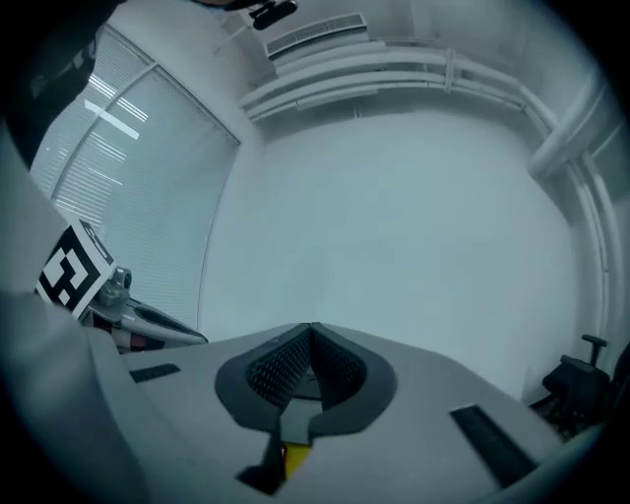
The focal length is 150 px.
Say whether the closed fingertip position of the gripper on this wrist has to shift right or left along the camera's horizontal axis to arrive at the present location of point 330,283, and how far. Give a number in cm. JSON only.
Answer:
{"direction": "right", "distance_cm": 9.9}

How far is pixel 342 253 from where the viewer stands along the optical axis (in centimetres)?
91.7

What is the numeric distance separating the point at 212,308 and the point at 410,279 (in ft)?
4.742

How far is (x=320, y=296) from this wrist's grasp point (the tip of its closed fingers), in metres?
0.824

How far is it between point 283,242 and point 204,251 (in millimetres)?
643

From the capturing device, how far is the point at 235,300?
1.080 meters

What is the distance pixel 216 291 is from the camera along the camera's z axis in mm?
1071

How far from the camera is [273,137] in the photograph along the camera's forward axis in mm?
1534

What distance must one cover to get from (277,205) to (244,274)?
0.629 meters

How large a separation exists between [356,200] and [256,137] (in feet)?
4.812

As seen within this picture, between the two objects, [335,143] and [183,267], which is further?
[335,143]

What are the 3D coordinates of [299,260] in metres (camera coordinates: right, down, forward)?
(-0.105, 0.070, 1.003)

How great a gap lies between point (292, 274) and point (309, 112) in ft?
6.284

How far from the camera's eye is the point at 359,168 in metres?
1.017

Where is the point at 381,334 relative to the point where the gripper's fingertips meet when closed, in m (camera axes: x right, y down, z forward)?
(0.376, 0.415, 0.617)

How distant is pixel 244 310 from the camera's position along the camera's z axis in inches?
40.82

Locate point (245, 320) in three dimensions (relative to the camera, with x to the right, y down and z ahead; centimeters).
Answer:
(-53.1, 53.7, 101.4)

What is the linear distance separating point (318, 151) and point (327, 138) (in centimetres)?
18.1

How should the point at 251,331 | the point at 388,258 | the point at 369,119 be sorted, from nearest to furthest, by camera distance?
the point at 388,258 < the point at 251,331 < the point at 369,119

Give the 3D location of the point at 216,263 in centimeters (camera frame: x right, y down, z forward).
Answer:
(-83.0, 11.1, 110.9)

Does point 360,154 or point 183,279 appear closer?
point 183,279

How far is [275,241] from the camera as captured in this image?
1112 mm

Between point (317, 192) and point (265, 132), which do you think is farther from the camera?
point (265, 132)

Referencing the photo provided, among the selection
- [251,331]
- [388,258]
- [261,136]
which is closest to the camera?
[388,258]

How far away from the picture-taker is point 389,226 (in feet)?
2.797

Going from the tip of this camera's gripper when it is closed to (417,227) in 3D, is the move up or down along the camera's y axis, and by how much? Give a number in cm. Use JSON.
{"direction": "up", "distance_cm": 18.7}

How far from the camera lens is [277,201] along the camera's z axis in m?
1.213
